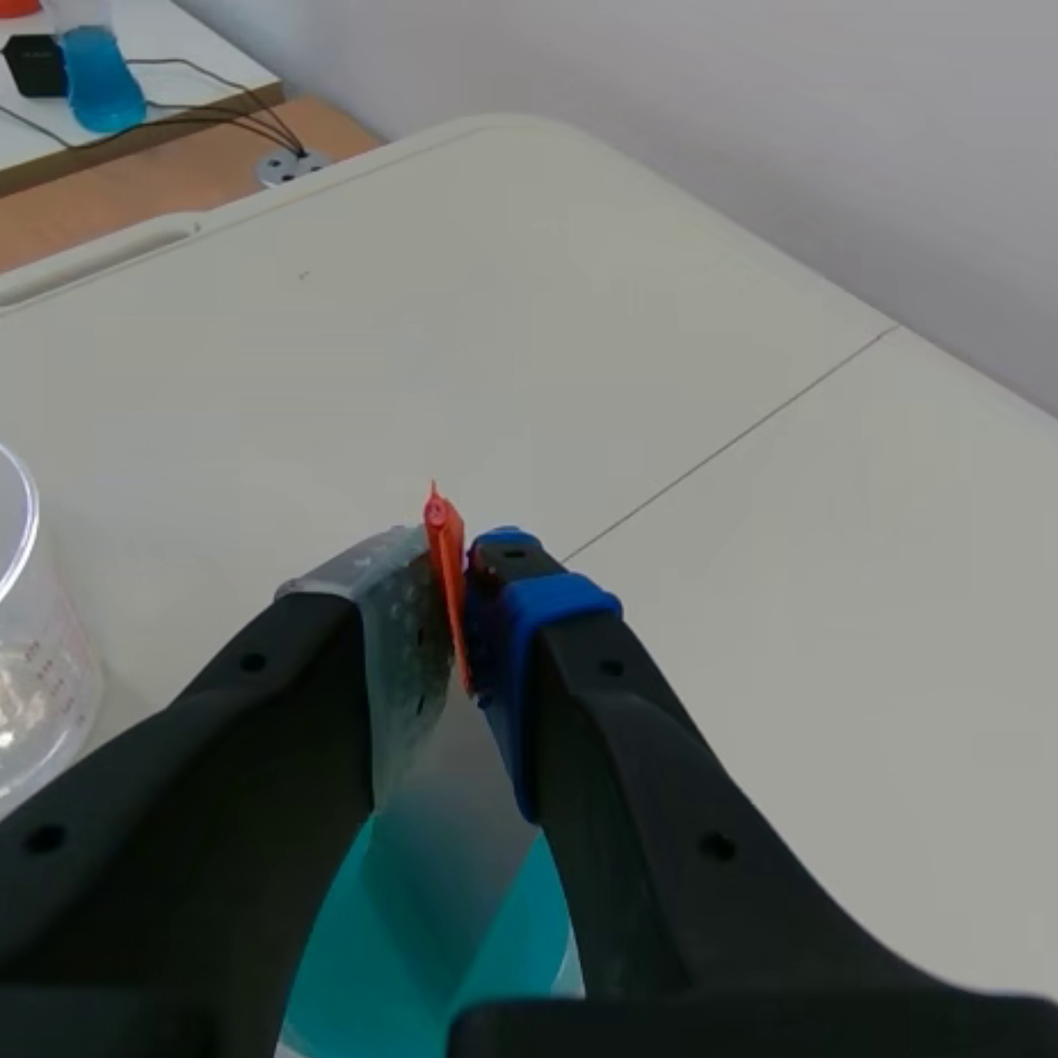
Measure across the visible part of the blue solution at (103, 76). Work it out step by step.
Real size ≈ 5.8 cm
Edges: (69, 90), (126, 67)
Apparent size = √((126 - 69)² + (90 - 67)²) = 61 px
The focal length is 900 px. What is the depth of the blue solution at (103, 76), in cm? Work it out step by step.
Distance from the camera = focal length · real size / apparent size = 900 · 5.8 / 61 = 85.6 cm
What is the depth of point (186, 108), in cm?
88.3
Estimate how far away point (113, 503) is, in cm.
32.7
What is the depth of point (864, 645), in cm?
31.1
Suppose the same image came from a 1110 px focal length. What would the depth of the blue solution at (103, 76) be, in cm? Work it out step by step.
Distance from the camera = focal length · real size / apparent size = 1110 · 5.8 / 61 = 105.5 cm
